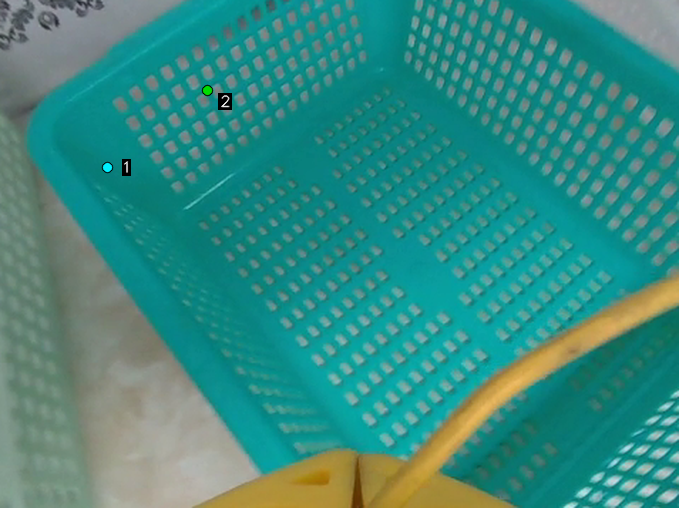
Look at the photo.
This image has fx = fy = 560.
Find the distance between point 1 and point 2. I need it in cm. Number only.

7.5

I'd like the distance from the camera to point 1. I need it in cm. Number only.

31.2

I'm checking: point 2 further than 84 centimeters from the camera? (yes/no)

no

